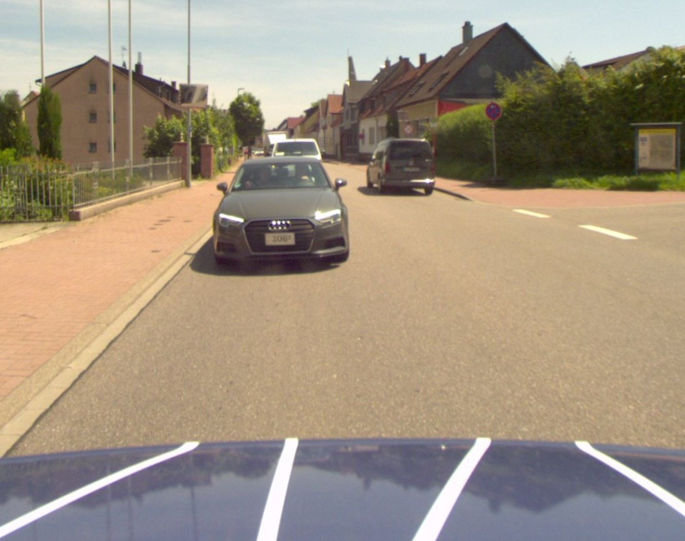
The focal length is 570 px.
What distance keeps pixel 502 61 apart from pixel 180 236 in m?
32.2

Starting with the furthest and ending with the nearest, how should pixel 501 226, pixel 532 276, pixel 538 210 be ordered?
pixel 538 210 → pixel 501 226 → pixel 532 276

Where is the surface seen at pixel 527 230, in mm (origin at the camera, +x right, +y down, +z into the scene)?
(3421, -806, 11078)

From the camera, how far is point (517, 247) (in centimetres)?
946

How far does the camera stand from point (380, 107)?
53.4 m

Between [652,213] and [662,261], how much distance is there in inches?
197

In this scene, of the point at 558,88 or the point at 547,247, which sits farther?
the point at 558,88

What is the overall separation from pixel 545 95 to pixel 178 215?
1285cm

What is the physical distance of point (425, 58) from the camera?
51489 mm

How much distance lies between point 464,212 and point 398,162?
350 cm

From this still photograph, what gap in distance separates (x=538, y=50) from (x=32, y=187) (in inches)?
1352

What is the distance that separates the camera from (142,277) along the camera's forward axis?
23.8ft

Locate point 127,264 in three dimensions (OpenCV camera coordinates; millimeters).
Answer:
(-3124, -88, 8056)

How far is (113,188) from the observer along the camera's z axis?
50.8ft

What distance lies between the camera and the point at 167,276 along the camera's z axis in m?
7.37

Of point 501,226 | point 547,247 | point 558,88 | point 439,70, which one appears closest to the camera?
point 547,247

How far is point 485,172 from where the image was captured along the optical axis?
71.0 feet

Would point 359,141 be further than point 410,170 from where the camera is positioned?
Yes

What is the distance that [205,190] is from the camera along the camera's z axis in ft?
67.2

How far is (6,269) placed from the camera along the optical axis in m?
7.55

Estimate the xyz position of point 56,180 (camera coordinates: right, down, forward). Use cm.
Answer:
(-582, -179, 1092)

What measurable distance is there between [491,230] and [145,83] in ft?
158

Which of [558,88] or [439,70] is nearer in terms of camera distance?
[558,88]
